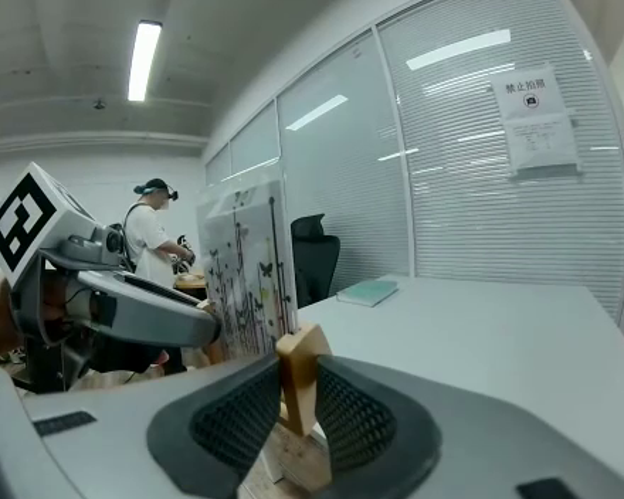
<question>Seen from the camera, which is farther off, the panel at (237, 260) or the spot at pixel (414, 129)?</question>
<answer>spot at pixel (414, 129)</answer>
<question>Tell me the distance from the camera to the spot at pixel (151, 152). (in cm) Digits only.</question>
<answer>300.8</answer>
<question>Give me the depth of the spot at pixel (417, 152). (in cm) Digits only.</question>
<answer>108.2</answer>
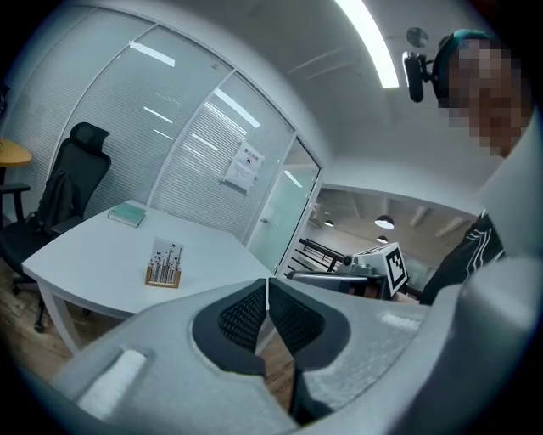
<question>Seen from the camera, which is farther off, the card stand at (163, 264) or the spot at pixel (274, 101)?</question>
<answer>spot at pixel (274, 101)</answer>
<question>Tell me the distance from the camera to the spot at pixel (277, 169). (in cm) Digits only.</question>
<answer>164.5</answer>
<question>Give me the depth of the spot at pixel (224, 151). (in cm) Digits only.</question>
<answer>118.4</answer>
